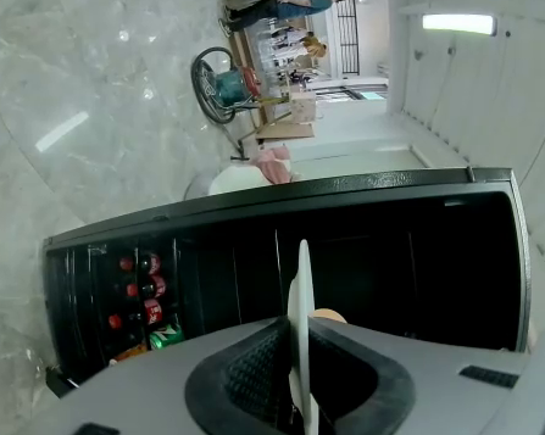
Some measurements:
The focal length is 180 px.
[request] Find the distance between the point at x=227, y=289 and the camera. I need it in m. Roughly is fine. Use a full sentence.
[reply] The distance between the lens and the point at x=227, y=289 is 0.46m.
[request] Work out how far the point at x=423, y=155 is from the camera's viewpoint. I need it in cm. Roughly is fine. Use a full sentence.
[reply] Measured from the camera, the point at x=423, y=155 is 203cm away.
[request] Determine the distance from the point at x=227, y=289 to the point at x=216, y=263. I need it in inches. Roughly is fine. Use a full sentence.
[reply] The point at x=227, y=289 and the point at x=216, y=263 are 3in apart.
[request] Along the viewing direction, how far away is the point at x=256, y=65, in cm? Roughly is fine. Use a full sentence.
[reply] Along the camera's viewing axis, the point at x=256, y=65 is 242cm out.
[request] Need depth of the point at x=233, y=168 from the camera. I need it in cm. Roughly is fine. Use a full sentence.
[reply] The point at x=233, y=168 appears at a camera distance of 113cm.
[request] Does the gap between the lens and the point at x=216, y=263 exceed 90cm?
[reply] no
